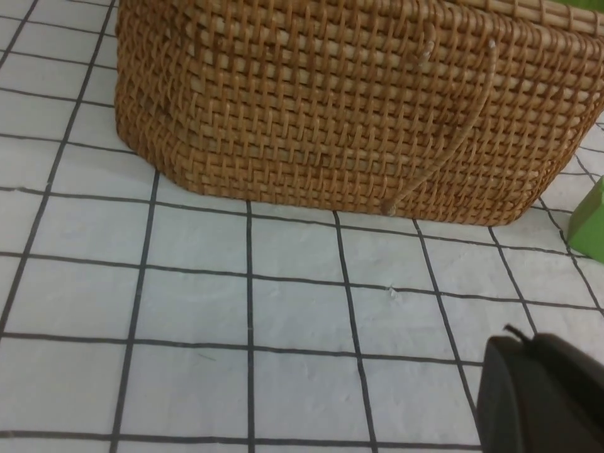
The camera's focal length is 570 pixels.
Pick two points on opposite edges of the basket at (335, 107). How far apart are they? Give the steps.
Real size ≈ 24.8 cm
Edge pixels: (115, 113), (600, 113)
Size in pixels = 600 - 115 = 485 px
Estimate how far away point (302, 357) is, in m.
0.24
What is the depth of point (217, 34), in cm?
23.6
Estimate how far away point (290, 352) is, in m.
0.24
